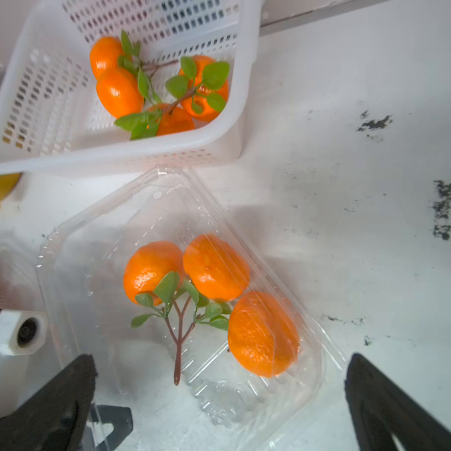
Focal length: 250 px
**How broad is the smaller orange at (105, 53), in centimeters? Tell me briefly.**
Something like 4.8 centimeters.

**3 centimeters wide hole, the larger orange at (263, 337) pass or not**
No

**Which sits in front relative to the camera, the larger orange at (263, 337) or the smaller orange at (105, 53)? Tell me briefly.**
I'd say the larger orange.

